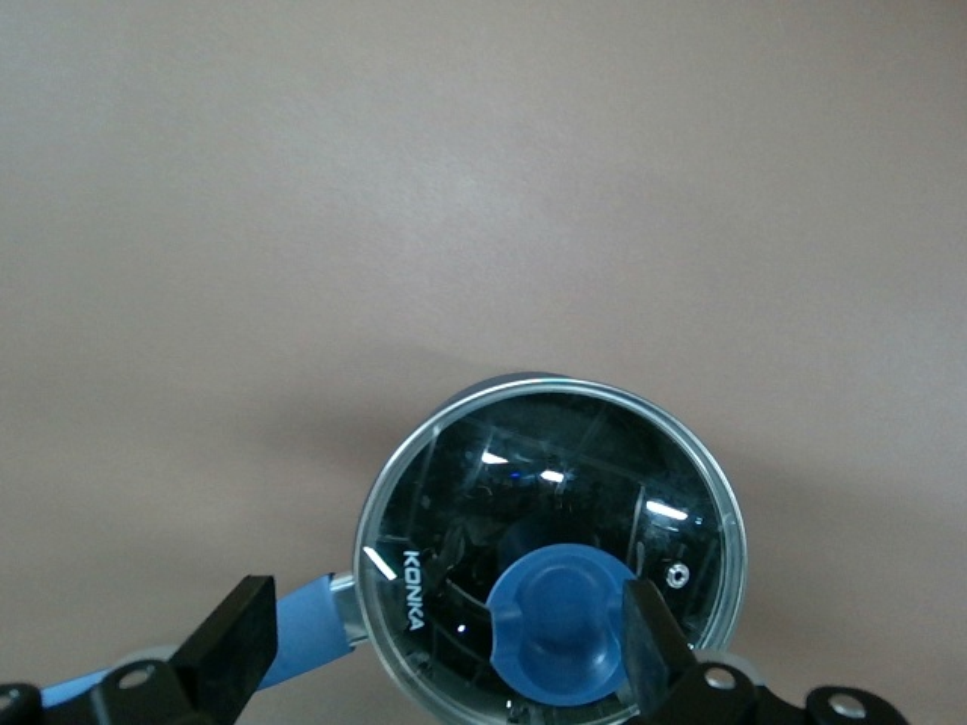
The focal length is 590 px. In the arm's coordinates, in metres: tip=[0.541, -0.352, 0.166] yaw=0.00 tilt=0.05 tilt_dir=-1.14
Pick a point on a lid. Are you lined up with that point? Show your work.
Lid: at (529, 464)
Spot straight below the gripper: (460, 483)
Gap right in the image ≈ 0.031 m
Gap up in the image ≈ 0.007 m
Image right, in the arm's axes = (cos(yaw), sin(yaw)) = (cos(0.00), sin(0.00)) = (1.000, 0.000)
Image up, in the arm's axes = (-sin(yaw), cos(yaw)) = (0.000, 1.000)
Move = gap right · image right + gap up · image up = 0.031 · (1.000, 0.000) + 0.007 · (0.000, 1.000) = (0.031, 0.007) m
New position = tip + move = (0.541, -0.352) + (0.031, 0.007) = (0.572, -0.345) m
Length of the move = √(0.031² + 0.007²) = 0.032 m
Lined up (within 0.02 m)? 0.032 ≥ 0.02, so no
